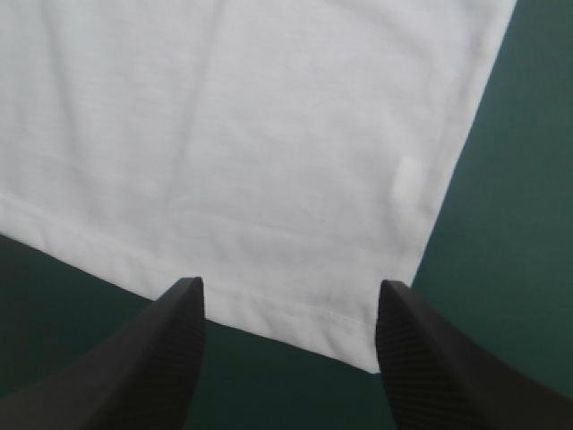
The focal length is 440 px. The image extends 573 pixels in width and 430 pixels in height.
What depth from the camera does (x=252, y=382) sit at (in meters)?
0.233

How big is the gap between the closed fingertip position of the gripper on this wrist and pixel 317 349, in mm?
114

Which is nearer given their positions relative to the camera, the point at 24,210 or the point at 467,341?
the point at 467,341

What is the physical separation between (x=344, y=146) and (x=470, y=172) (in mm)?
59

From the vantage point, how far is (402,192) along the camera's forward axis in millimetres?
211

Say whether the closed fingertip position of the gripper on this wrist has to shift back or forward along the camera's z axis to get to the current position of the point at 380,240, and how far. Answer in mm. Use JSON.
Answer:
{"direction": "forward", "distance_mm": 93}

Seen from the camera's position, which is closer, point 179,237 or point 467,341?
point 467,341

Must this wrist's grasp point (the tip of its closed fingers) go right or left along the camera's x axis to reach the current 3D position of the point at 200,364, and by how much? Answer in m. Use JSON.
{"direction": "left", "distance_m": 0.024}

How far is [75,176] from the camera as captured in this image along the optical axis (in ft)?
0.784

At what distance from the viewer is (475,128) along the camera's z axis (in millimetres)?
204

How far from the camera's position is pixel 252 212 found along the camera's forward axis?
0.735ft

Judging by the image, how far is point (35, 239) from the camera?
24.4 centimetres

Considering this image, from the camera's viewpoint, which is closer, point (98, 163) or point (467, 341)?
point (467, 341)

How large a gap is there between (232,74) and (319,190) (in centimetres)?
7.2

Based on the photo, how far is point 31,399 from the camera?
65 mm

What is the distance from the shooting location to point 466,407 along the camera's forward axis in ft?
0.221

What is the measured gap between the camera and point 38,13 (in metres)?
0.235

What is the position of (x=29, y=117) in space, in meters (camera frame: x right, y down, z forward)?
(-0.138, -0.041, 0.241)

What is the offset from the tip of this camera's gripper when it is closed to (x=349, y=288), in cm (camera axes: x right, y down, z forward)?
(3.0, 1.5, 9.8)

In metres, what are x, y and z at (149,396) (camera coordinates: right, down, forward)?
(-0.024, 0.036, 0.080)

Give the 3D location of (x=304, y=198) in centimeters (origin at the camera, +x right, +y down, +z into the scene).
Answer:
(1.0, 0.2, 21.9)

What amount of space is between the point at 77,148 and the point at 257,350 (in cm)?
14.3

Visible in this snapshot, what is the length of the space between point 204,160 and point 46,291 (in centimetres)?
11.8

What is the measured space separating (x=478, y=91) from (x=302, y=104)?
80mm

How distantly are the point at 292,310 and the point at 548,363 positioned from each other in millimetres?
122
